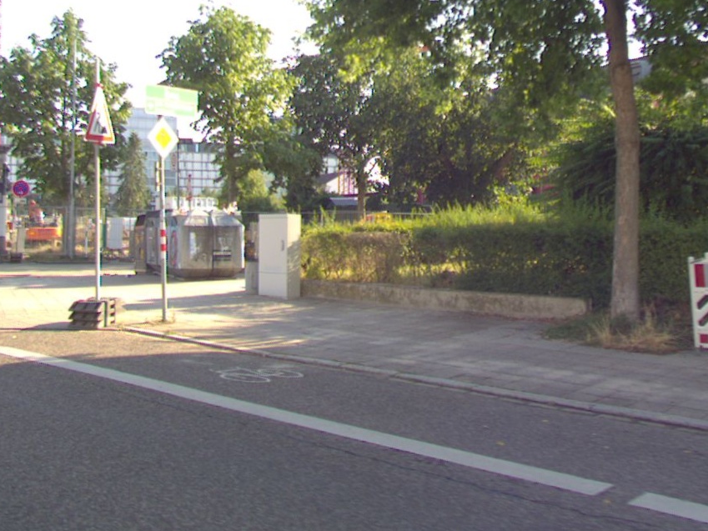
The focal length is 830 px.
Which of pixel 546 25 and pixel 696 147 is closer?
pixel 546 25

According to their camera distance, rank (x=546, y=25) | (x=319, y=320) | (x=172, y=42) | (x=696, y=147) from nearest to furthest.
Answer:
(x=546, y=25) → (x=319, y=320) → (x=696, y=147) → (x=172, y=42)

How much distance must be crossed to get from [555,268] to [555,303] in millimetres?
474

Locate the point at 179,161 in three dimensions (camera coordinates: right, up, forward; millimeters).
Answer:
(-5258, 3071, 25158)

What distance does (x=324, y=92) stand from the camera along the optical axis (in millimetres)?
36915

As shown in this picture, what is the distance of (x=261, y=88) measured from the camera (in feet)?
78.0

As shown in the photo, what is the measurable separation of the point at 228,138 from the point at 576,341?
1643 centimetres

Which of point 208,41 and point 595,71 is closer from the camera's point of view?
point 595,71

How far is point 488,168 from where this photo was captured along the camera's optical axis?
90.8 ft

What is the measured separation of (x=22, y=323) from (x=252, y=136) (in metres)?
12.7

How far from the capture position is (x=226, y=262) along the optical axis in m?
19.3

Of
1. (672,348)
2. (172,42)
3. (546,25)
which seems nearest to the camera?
(672,348)

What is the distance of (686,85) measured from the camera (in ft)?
33.5

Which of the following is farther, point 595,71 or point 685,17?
point 595,71

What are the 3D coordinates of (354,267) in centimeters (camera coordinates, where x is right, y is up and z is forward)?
(0, -2, 1420)

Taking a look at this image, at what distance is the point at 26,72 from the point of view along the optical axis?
3053cm

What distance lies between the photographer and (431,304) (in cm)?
1285

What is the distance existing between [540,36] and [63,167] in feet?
87.1

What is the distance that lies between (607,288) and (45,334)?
728 cm

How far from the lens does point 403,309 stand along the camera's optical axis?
1312cm

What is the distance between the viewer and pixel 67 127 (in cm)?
3314

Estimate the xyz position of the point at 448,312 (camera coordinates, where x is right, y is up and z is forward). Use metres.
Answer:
(1.42, -0.67, 12.55)

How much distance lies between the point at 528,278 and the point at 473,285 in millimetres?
947
